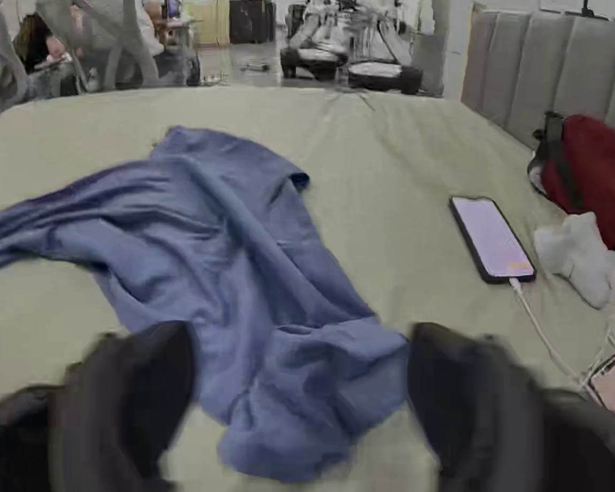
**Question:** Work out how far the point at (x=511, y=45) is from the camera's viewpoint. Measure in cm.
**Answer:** about 56.9 cm

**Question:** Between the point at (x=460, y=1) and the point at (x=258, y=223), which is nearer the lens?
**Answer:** the point at (x=258, y=223)

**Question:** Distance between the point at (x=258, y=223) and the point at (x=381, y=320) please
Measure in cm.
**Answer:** about 16.0 cm

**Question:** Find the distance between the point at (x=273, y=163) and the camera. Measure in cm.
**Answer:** about 44.5 cm

